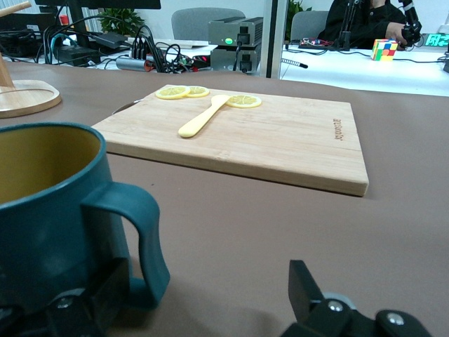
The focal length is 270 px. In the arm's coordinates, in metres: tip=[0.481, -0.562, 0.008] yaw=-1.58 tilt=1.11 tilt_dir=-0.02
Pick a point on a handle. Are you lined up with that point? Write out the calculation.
Handle: pixel (127, 200)
Going straight down, the gripper lands at: (210, 292)
Offset right in the image ≈ -0.033 m
Offset up in the image ≈ -0.014 m, after correcting for the viewing angle (in raw pixels, the point is above the landing spot)
Image right, in the arm's axes = (cos(yaw), sin(yaw)) = (cos(-1.58), sin(-1.58)) = (-0.009, -1.000)
Image up, in the arm's axes = (-sin(yaw), cos(yaw)) = (1.000, -0.009)
Move = offset right * image right + offset up * image up = -0.033 * (-0.009, -1.000) + (-0.014) * (1.000, -0.009) = (-0.014, 0.033) m
New position = tip + move = (0.481, -0.562) + (-0.014, 0.033) = (0.467, -0.529) m
Distance to move = sqrt((-0.014)^2 + 0.033^2) = 0.036 m
Lined up (within 0.02 m)? 0.036 >= 0.02, so no
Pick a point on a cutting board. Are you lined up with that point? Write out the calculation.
Cutting board: pixel (293, 140)
Going straight down, the gripper lands at: (210, 292)
Offset right in the image ≈ 0.091 m
Offset up in the image ≈ 0.185 m
Image right, in the arm's axes = (cos(yaw), sin(yaw)) = (cos(-1.58), sin(-1.58)) = (-0.009, -1.000)
Image up, in the arm's axes = (-sin(yaw), cos(yaw)) = (1.000, -0.009)
Move = offset right * image right + offset up * image up = 0.091 * (-0.009, -1.000) + 0.185 * (1.000, -0.009) = (0.184, -0.093) m
New position = tip + move = (0.481, -0.562) + (0.184, -0.093) = (0.665, -0.655) m
Distance to move = sqrt(0.184^2 + (-0.093)^2) = 0.206 m
Lined up (within 0.02 m)? 0.206 >= 0.02, so no
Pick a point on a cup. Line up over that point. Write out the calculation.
Cup: pixel (63, 205)
Going straight down, the gripper lands at: (210, 292)
Offset right in the image ≈ -0.054 m
Offset up in the image ≈ -0.024 m, after correcting for the viewing angle (in raw pixels, the point is above the landing spot)
Image right, in the arm's axes = (cos(yaw), sin(yaw)) = (cos(-1.58), sin(-1.58)) = (-0.009, -1.000)
Image up, in the arm's axes = (-sin(yaw), cos(yaw)) = (1.000, -0.009)
Move = offset right * image right + offset up * image up = -0.054 * (-0.009, -1.000) + (-0.024) * (1.000, -0.009) = (-0.024, 0.054) m
New position = tip + move = (0.481, -0.562) + (-0.024, 0.054) = (0.457, -0.508) m
Distance to move = sqrt((-0.024)^2 + 0.054^2) = 0.059 m
Lined up before the move (within 0.02 m)? 0.059 >= 0.02, so no
